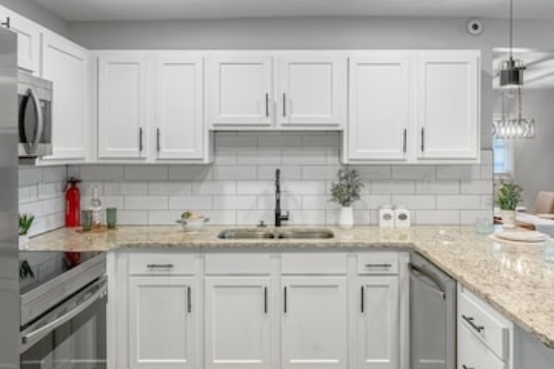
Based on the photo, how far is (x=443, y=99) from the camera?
3.34m

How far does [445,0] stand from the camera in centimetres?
317

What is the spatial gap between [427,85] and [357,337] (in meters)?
1.75

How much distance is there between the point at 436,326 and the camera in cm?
252

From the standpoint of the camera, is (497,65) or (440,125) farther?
(497,65)

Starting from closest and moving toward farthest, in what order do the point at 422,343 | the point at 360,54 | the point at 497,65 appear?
the point at 422,343 → the point at 360,54 → the point at 497,65

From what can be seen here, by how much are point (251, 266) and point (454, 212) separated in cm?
163

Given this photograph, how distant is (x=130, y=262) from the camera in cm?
315

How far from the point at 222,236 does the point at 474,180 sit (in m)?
1.93

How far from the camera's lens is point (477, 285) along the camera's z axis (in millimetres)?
2027

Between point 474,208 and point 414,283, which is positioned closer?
point 414,283

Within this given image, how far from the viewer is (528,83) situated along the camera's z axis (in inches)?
272

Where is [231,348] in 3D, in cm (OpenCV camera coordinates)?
(-28, 102, 318)

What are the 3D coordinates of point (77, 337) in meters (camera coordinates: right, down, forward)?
(-0.94, 0.72, 2.42)

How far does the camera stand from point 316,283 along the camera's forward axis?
3130 millimetres

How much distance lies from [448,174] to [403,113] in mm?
663

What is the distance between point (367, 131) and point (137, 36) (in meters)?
1.89

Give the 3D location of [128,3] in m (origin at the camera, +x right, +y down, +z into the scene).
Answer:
(-1.01, -1.24, 3.28)

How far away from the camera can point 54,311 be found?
2.14m

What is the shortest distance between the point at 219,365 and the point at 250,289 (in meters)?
0.51

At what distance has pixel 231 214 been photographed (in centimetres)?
377

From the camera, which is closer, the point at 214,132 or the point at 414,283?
the point at 414,283

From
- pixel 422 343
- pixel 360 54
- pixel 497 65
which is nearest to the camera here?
pixel 422 343
